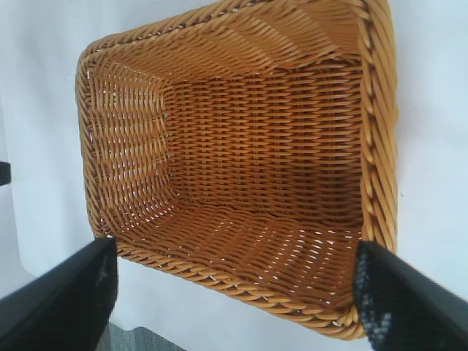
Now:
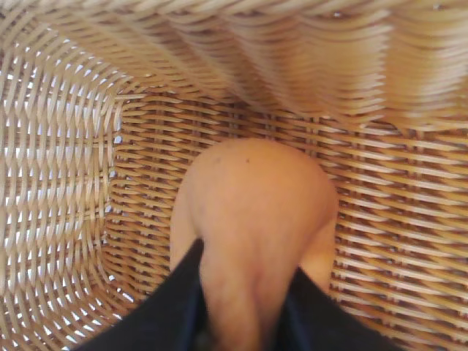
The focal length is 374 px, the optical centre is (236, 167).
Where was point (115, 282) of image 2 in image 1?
[180, 196]
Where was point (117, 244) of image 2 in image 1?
[176, 173]
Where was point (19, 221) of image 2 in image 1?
[123, 166]
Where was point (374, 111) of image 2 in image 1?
[270, 64]
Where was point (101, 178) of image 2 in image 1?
[161, 138]
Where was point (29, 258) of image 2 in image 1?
[132, 185]
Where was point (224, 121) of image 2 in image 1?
[213, 89]
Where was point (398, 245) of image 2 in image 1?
[299, 131]
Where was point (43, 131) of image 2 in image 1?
[125, 116]
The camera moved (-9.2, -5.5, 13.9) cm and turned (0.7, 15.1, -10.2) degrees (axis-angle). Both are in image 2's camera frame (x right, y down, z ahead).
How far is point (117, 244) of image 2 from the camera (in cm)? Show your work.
In image 1: (176, 173)
Lens distortion: small
Corrected for the turn = (176, 173) rotated by (-0.7, -15.1, 10.2) degrees = (68, 157)
Parallax in y = 157 - 244 = -87 px
Pixels from centre = 157 - 167 = -10 px
Depth = (focal length · move down - pixels from centre · move ahead) / parallax = (374 · (-5.5) - (-10) · 13.9) / (-87) = (-2057 - (-139)) / (-87) = -1918 / (-87) = 22.0 cm
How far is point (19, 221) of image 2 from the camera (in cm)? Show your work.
In image 1: (123, 166)
Lens distortion: small
Corrected for the turn = (123, 166) rotated by (-0.7, -15.1, 10.2) degrees = (6, 139)
Parallax in y = 139 - 221 = -82 px
Pixels from centre = 139 - 167 = -28 px
Depth = (focal length · move down - pixels from centre · move ahead) / parallax = (374 · (-5.5) - (-28) · 13.9) / (-82) = (-2057 - (-389.2)) / (-82) = -1667.8 / (-82) = 20.3 cm
